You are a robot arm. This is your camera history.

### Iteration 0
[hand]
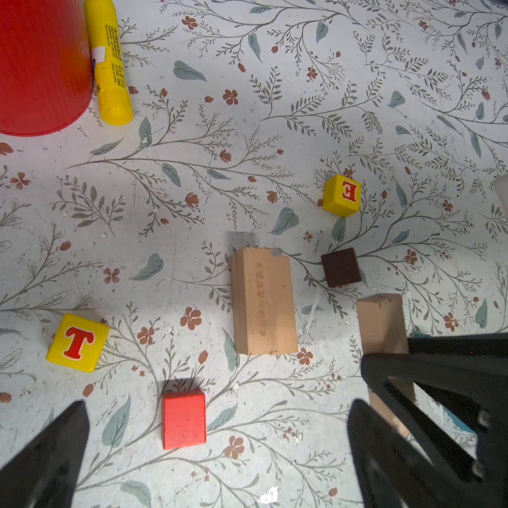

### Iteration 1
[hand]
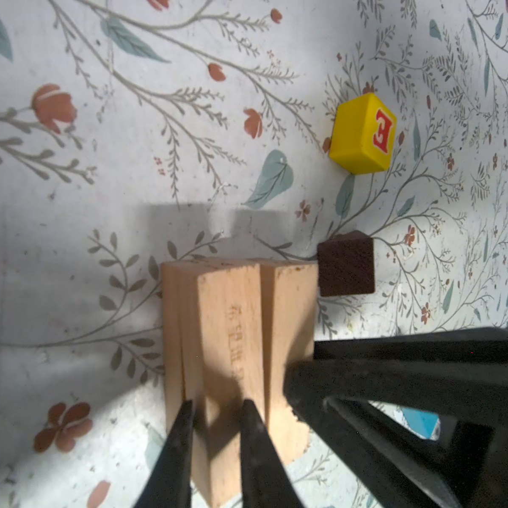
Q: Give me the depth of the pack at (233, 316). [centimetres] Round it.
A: 9
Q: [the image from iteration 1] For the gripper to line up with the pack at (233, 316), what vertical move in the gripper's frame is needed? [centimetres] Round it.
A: 3 up
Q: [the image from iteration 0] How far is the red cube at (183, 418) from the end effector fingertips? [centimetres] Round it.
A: 12
